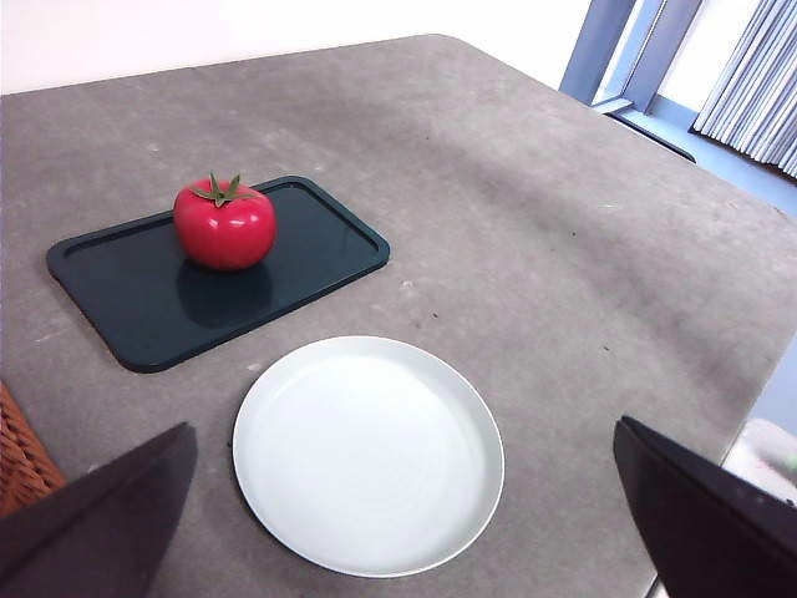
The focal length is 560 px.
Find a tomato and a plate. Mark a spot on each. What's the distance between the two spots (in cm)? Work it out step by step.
Tomato: at (224, 224), depth ≈ 46.2 cm
Plate: at (367, 455), depth ≈ 39.8 cm
Difference in the image plane ≈ 20.9 cm
Depth difference = 46.2 − 39.8 = 6.4 cm
Total distance = √(difference in the image plane² + depth difference²) = √(20.9² + 6.4²) = 21.9 cm
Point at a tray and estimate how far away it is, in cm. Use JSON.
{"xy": [299, 268], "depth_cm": 52.8}
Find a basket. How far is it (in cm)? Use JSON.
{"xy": [19, 455], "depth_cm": 28.5}
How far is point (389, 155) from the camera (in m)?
0.732
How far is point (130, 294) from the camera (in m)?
0.460
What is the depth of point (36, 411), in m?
0.373
